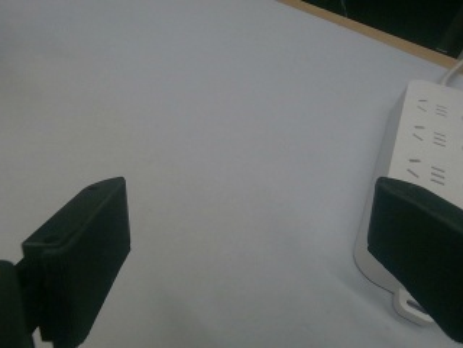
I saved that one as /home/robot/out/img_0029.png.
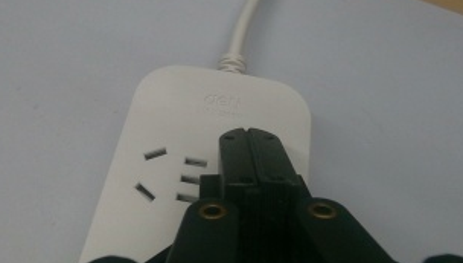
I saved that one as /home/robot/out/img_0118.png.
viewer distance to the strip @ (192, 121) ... 4.6 inches
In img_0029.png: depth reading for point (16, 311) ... 1.9 inches
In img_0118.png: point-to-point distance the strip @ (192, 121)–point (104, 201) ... 1.6 inches
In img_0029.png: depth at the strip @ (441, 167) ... 8.1 inches
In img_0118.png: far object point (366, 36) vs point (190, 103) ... point (366, 36)
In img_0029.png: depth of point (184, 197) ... 8.0 inches
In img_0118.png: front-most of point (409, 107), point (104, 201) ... point (104, 201)
